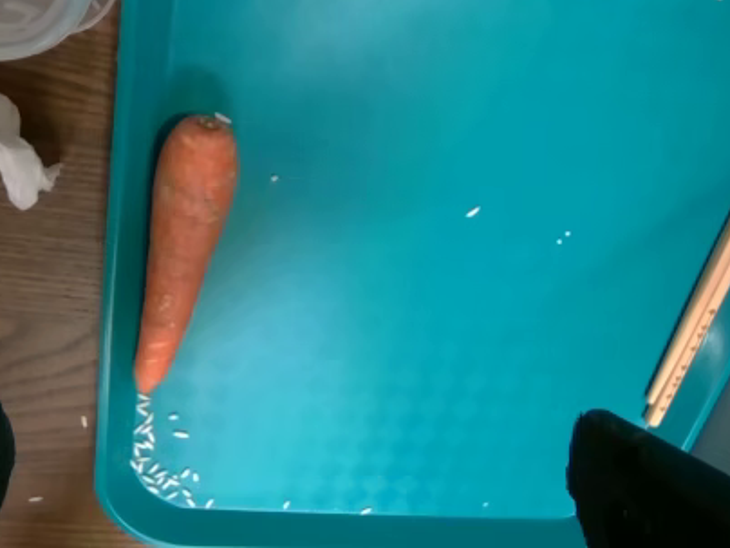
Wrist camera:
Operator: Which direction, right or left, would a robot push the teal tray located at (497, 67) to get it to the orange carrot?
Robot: Left
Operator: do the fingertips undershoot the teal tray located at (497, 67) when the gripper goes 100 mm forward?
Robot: Yes
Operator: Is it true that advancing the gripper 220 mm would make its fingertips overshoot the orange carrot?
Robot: Yes
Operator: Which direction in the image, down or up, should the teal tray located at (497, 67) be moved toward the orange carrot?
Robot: Down
